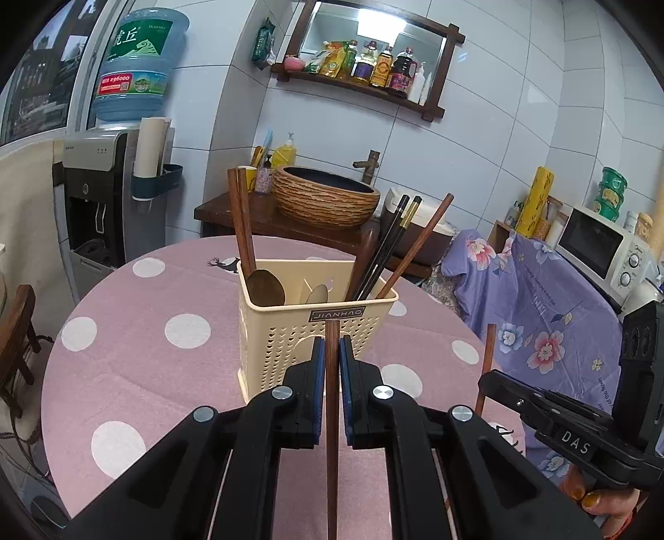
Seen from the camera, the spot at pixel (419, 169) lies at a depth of 1048 mm.
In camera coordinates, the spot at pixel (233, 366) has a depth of 291 mm.
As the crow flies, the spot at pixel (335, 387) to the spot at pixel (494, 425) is 358 mm.
